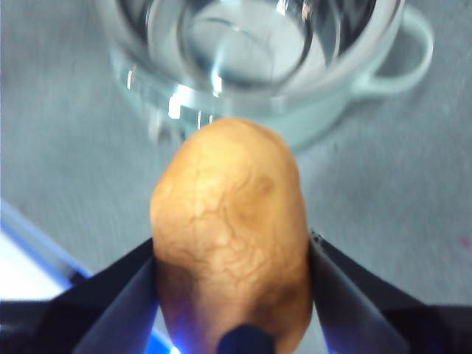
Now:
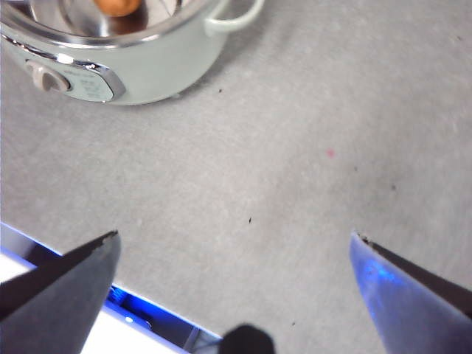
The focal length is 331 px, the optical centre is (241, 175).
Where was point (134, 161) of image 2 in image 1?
hidden
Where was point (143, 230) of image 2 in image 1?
hidden
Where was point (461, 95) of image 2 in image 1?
out of view
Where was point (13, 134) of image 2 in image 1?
[108, 172]
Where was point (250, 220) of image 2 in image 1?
hidden
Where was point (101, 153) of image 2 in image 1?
hidden
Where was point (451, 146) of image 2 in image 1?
out of view
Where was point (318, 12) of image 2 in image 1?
[462, 65]
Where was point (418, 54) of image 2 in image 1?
out of view
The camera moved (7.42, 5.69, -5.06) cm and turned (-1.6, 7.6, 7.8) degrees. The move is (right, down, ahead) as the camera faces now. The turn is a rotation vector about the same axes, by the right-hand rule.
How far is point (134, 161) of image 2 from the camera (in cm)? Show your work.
Match in image 1: hidden, so can't triangulate
Estimated depth ≈ 39.0 cm
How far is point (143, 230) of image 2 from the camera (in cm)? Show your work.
Match in image 1: hidden, so can't triangulate
Estimated depth ≈ 37.8 cm
